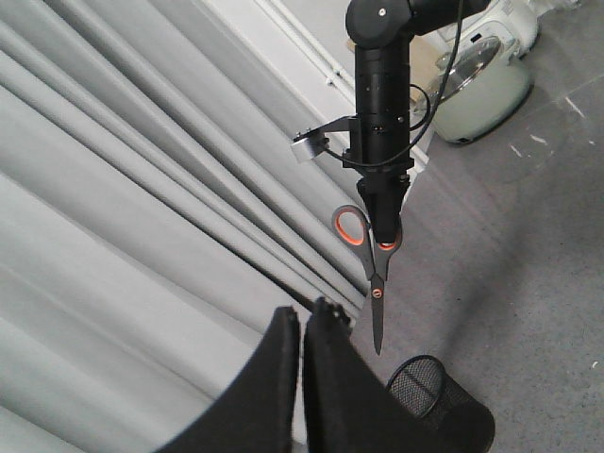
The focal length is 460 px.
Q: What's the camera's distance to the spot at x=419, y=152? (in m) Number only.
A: 1.280
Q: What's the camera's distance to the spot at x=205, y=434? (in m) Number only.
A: 0.063
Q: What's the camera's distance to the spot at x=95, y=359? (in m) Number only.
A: 0.645
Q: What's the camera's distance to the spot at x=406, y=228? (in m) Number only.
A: 1.069
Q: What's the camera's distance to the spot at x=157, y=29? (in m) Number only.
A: 0.920
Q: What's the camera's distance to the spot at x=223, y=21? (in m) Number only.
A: 1.064
